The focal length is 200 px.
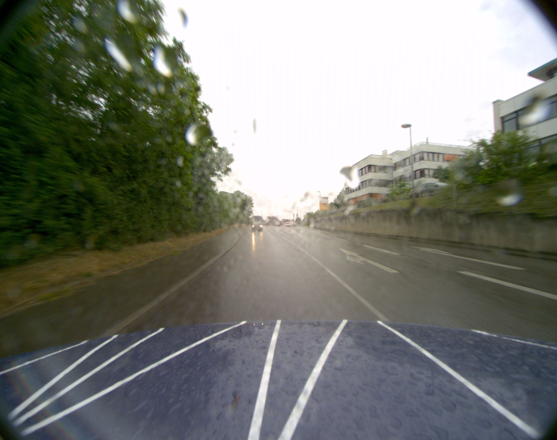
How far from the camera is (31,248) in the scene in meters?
4.57

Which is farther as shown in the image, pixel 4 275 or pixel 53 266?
pixel 53 266

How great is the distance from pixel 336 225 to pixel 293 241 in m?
16.4

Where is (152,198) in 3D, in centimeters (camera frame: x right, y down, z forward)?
(-573, -109, 886)

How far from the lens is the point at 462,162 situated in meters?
12.1

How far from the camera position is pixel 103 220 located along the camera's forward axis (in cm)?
611

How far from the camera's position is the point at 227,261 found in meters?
8.28

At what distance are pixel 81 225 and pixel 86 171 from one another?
2.05m

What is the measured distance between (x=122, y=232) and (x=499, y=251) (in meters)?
14.8

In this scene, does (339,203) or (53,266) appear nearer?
(53,266)

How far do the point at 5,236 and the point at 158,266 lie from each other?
340 cm

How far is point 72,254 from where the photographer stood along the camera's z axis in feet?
17.8

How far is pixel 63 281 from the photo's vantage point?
4.54 meters

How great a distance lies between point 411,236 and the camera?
524 inches

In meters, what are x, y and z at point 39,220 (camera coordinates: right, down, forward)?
(-5.44, -0.05, 4.44)

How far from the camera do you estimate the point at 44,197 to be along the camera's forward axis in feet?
14.6

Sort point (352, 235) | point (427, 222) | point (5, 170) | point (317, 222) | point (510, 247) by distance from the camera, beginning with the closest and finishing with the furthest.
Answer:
point (5, 170) < point (510, 247) < point (427, 222) < point (352, 235) < point (317, 222)

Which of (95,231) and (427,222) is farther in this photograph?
(427,222)

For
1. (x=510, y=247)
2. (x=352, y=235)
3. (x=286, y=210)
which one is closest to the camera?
(x=510, y=247)

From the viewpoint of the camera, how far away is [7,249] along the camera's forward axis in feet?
13.2

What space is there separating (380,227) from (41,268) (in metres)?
19.2

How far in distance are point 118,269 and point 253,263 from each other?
4.26 meters

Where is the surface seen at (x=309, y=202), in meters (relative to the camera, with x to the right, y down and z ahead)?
(6.27, -4.05, 40.89)
